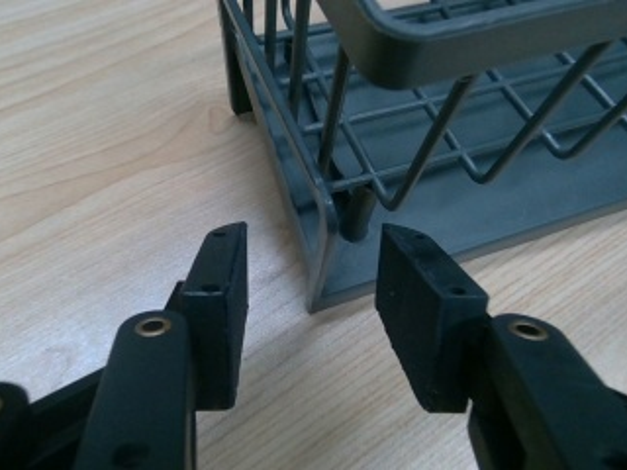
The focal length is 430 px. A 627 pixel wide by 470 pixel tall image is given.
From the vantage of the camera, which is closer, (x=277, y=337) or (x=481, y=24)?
(x=481, y=24)

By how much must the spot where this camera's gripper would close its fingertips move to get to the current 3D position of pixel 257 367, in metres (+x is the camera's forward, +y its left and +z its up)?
(0.019, 0.016, -0.034)

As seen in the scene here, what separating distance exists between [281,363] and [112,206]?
8.5cm

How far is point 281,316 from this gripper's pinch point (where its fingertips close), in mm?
35

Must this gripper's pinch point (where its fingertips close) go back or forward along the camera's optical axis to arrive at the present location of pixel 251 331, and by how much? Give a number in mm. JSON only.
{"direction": "forward", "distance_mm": 24}

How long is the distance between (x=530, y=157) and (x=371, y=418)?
10.5 centimetres

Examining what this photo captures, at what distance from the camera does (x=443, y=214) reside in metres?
0.144

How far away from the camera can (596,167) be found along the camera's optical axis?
6.46 inches

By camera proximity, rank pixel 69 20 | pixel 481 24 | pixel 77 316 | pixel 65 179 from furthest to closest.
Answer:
pixel 69 20 > pixel 65 179 > pixel 77 316 > pixel 481 24

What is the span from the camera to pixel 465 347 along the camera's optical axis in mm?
76

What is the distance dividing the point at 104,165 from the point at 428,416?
14.6 cm

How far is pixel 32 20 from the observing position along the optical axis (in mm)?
194

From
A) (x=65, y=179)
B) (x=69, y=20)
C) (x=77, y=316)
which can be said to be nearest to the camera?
(x=77, y=316)

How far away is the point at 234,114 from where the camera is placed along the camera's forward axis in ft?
0.589

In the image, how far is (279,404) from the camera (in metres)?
0.129

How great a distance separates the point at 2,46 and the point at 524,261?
0.798 ft

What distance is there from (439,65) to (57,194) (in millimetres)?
147

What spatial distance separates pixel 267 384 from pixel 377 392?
34 mm

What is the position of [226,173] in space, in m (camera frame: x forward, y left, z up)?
(0.166, 0.035, 0.024)

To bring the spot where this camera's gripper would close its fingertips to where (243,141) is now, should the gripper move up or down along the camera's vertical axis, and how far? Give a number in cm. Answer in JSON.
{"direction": "up", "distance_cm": 4.6}

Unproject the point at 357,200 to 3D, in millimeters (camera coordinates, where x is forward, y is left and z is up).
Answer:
(105, -10, 8)

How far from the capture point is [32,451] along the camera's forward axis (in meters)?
0.055

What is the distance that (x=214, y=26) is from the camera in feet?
0.670

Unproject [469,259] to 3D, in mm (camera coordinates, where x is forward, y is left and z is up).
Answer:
(158, -55, -9)

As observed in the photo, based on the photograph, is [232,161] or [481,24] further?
[232,161]

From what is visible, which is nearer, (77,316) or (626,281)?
(77,316)

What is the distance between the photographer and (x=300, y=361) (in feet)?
0.445
